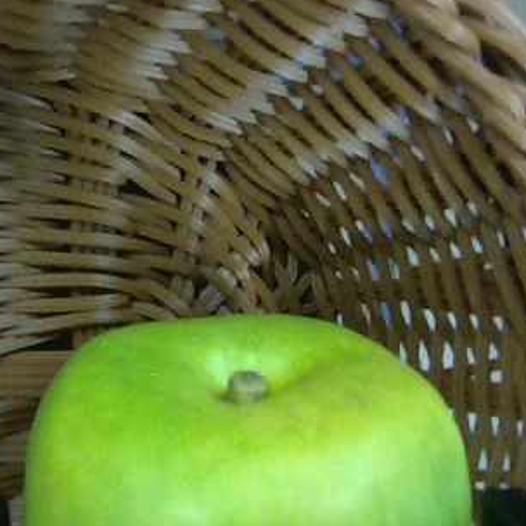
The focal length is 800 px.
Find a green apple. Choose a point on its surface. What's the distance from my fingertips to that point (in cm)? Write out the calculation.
Where the fingertips would meet: pixel (240, 513), depth ≈ 16.0 cm
Green apple: pixel (241, 474), depth ≈ 12.2 cm
Ahead = object depth - fingertip depth = 12.2 - 16.0 = -3.8 cm
Right of the fingertips ≈ -0.3 cm
Down from the fingertips ≈ -1.9 cm
Straight-line distance = √(ahead² + right² + down²) = √((-3.8)² + (-0.3)² + (-1.9)²) = 4.3 cm
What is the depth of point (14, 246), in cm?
16.5
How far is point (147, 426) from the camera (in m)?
0.129
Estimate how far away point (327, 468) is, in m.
0.124
